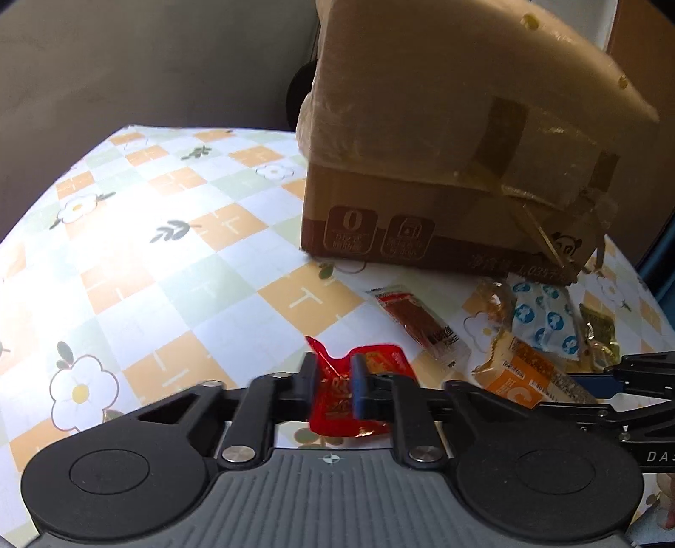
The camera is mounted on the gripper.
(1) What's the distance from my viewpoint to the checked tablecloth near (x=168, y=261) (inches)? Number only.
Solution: 8.2
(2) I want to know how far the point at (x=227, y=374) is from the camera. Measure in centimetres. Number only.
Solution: 15.9
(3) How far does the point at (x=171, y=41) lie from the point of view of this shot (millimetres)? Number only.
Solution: 702
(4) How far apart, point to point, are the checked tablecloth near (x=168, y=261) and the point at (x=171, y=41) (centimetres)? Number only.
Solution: 99.5
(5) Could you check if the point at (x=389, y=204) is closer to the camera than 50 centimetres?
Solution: Yep.
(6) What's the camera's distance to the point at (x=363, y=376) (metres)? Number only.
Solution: 0.106
